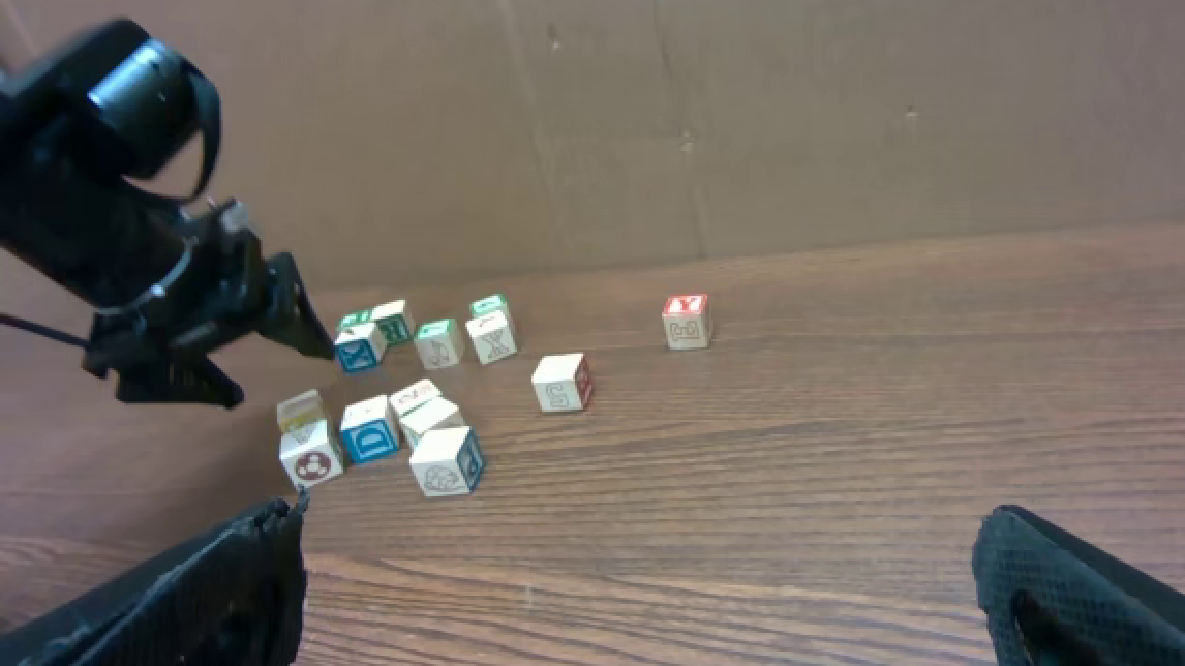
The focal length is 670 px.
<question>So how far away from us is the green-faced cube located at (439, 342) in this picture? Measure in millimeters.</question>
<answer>550 millimeters</answer>
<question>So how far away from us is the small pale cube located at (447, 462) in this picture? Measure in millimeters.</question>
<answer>394 millimeters</answer>
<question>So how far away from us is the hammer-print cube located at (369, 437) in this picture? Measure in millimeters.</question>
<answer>453 millimeters</answer>
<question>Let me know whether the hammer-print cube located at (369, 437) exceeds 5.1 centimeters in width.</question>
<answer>nope</answer>
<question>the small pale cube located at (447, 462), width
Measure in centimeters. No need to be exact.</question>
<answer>4 centimeters</answer>
